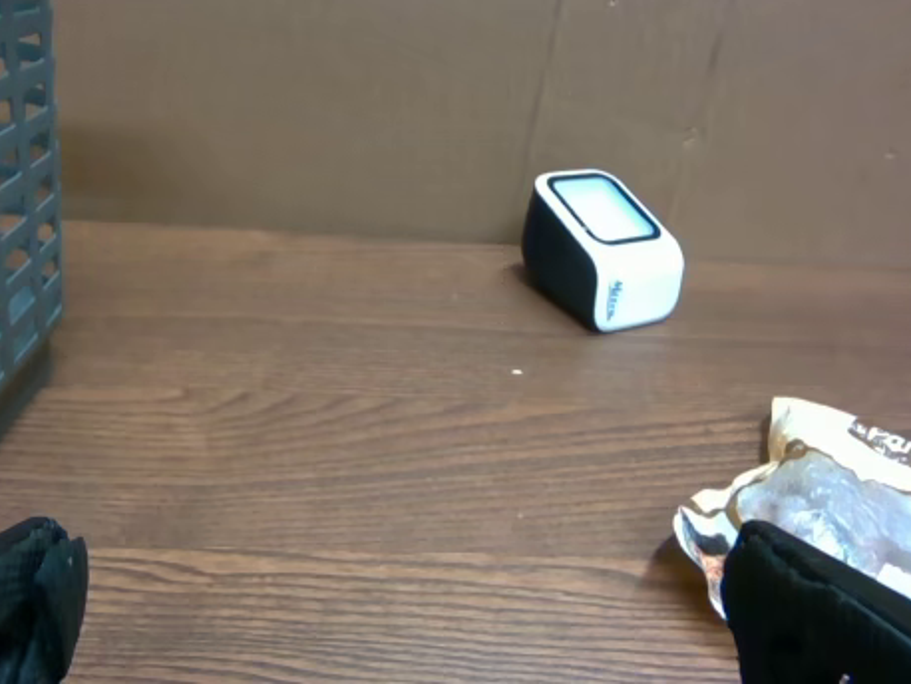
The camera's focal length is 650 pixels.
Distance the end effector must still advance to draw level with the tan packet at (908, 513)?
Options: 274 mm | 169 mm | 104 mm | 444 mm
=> 169 mm
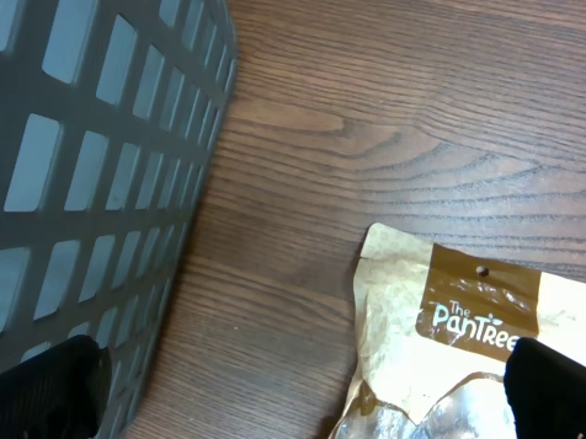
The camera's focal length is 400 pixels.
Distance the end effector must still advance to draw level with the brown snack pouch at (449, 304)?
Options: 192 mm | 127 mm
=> 127 mm
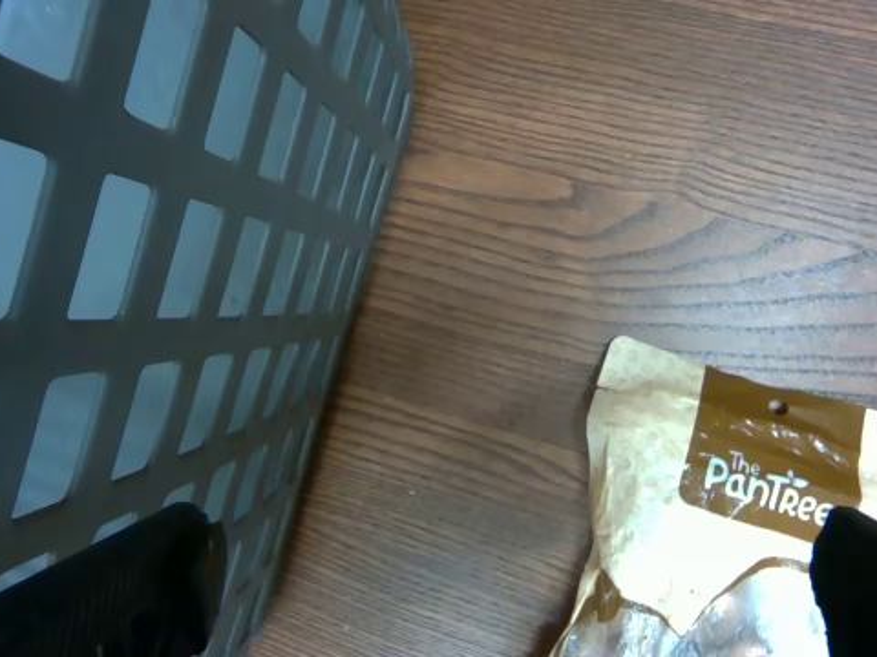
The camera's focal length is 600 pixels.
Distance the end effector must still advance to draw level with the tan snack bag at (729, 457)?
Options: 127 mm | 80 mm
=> 127 mm
